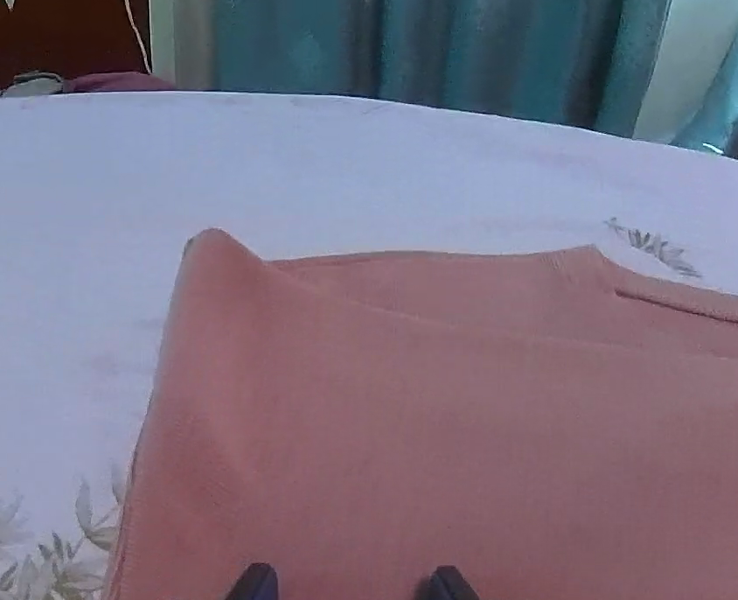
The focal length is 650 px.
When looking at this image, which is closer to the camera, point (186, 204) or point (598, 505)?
point (598, 505)

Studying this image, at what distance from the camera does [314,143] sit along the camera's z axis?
0.403 m

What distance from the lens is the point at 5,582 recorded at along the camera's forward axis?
0.144 meters

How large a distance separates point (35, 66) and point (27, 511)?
1421mm

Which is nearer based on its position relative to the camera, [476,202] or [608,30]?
[476,202]

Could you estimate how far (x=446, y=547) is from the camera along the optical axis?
6.26 inches

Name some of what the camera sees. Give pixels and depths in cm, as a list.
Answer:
- pink knitted sweater (546, 450): 19.4 cm

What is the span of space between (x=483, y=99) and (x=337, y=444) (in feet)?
3.974

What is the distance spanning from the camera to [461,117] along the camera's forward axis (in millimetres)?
474

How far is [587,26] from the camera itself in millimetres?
1145

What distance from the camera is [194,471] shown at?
0.171 m

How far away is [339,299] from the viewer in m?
0.247

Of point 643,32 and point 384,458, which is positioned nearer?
point 384,458

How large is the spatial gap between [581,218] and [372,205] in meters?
0.117

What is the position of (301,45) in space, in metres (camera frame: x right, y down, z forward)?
(-0.129, -0.512, 1.232)

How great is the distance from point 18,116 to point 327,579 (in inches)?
18.00

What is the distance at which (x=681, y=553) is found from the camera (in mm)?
160

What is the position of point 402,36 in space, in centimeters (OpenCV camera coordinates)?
(6.7, -52.6, 122.0)
